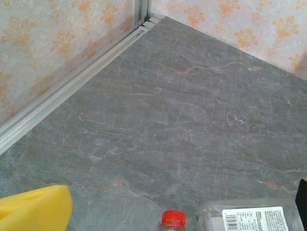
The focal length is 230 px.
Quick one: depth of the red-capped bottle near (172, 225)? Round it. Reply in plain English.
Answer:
Depth: 0.28 meters.
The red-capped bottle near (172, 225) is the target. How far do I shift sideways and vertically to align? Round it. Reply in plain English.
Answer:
Shift 0.01 meters left and 0.18 meters down.
